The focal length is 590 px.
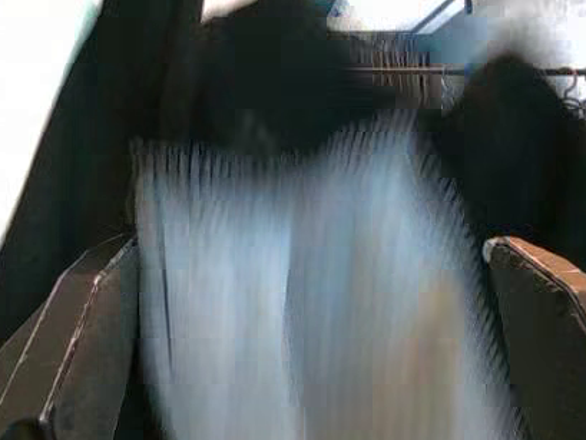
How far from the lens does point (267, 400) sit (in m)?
0.10

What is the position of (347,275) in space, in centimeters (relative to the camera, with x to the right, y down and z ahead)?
(1.0, 1.1, 11.4)

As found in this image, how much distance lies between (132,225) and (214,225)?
1.6 cm

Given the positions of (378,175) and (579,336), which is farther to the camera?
(378,175)

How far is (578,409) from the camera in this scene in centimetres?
7.9

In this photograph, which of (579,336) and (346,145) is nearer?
(579,336)

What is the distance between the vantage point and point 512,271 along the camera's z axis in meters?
0.10

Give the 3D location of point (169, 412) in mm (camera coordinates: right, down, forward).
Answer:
(-21, 32, 100)

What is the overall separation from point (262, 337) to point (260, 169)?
0.110ft

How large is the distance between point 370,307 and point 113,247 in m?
0.05

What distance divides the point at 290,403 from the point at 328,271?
0.03 metres

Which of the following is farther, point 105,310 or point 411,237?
point 411,237

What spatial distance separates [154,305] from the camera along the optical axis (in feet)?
0.34

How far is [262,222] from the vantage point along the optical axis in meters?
0.11

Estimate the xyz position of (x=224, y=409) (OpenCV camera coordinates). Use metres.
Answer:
(-0.012, 0.032, 0.100)

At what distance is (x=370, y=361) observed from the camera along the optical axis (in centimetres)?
10.7

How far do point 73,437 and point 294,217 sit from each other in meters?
0.06

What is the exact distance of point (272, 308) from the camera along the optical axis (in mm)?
109

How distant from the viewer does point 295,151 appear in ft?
0.40

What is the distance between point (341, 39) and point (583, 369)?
0.09m

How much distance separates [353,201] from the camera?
0.395 ft
